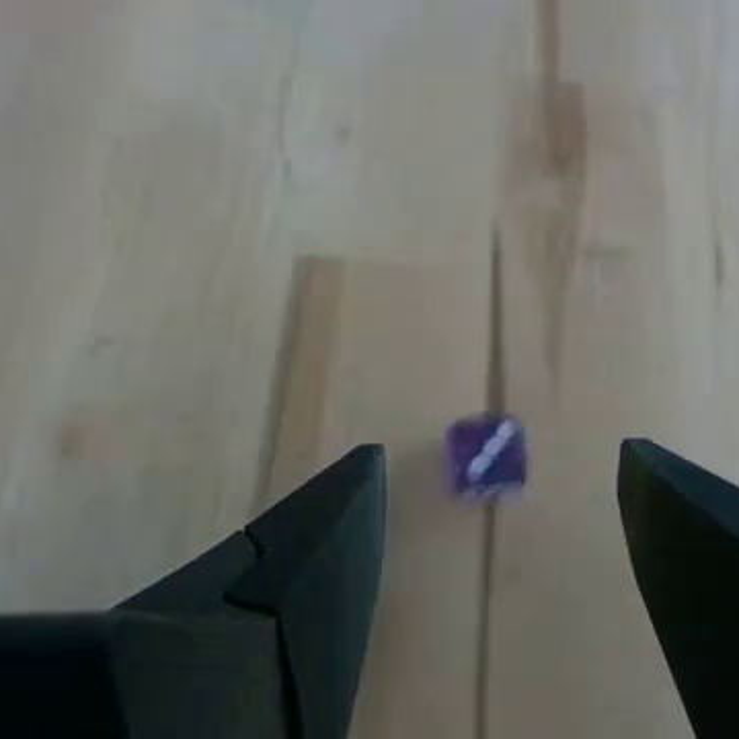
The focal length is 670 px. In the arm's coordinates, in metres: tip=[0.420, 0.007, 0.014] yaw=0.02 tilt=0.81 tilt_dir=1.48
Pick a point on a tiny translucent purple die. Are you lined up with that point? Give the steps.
Tiny translucent purple die: pixel (485, 438)
Spot straight below the gripper: (494, 510)
Error right in the image ≈ -0.003 m
Error up in the image ≈ 0.011 m
Image right, in the arm's axes = (cos(yaw), sin(yaw)) = (cos(0.02), sin(0.02)) = (1.000, 0.020)
Image up, in the arm's axes = (-sin(yaw), cos(yaw)) = (-0.020, 1.000)
Move = error right × image right + error up × image up = -0.003 × (1.000, 0.020) + 0.011 × (-0.020, 1.000) = (-0.003, 0.011) m
New position = tip + move = (0.420, 0.007) + (-0.003, 0.011) = (0.417, 0.018) m
Distance to move = √((-0.003)² + 0.011²) = 0.011 m
Lined up (within 0.02 m)? 0.011 < 0.02, so yes
